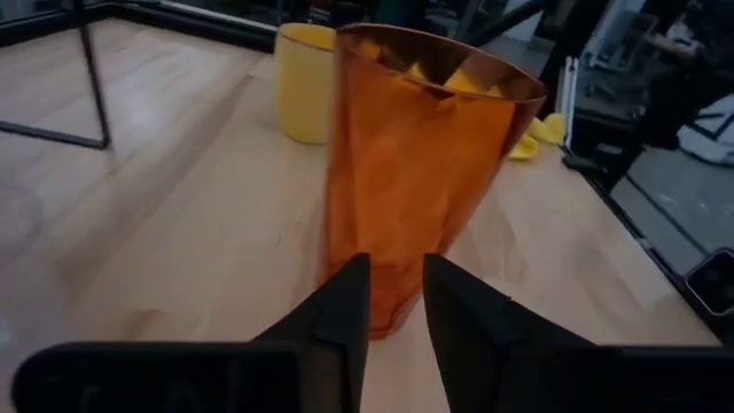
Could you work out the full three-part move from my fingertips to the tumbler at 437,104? Right by 12 mm, up by 46 mm, forward by 30 mm
